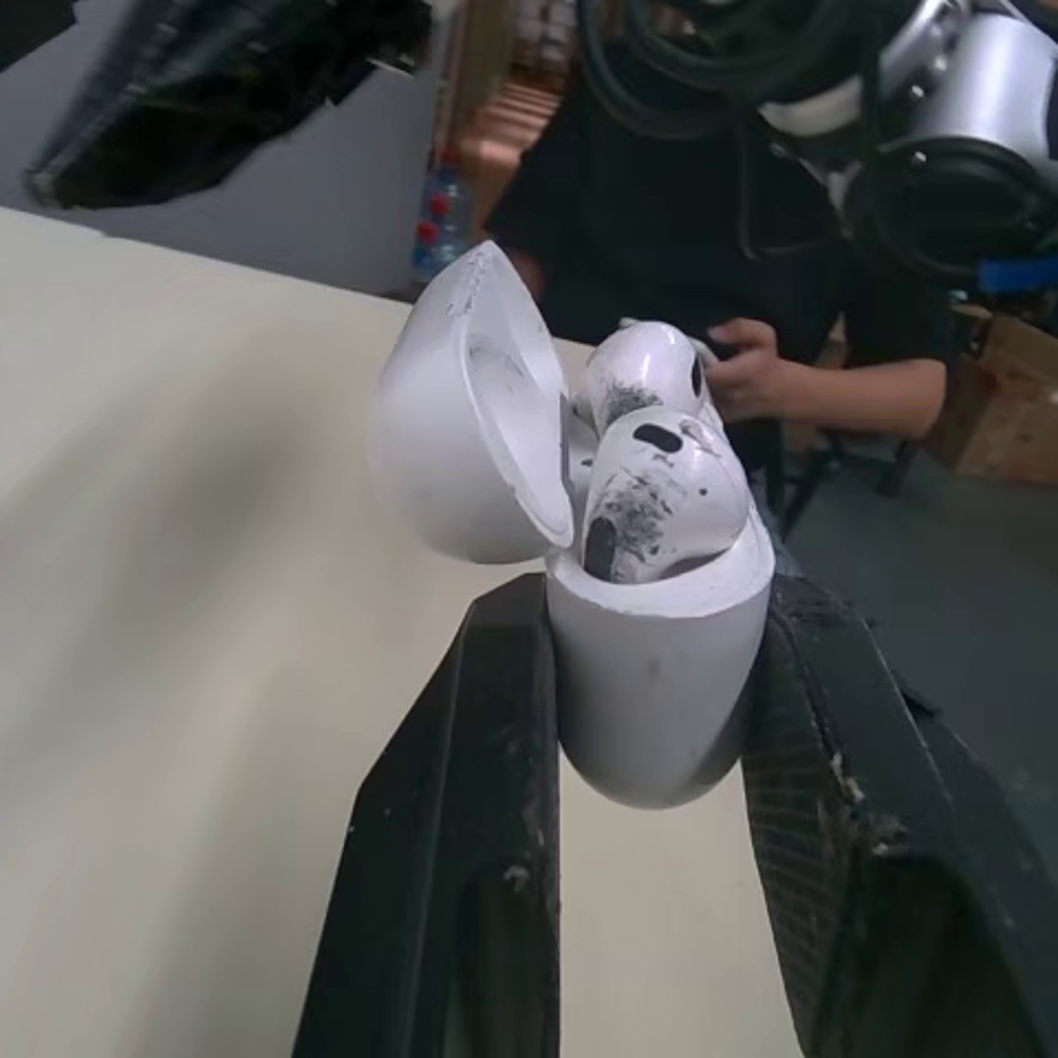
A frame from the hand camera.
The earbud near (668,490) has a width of 1.3 centimeters.
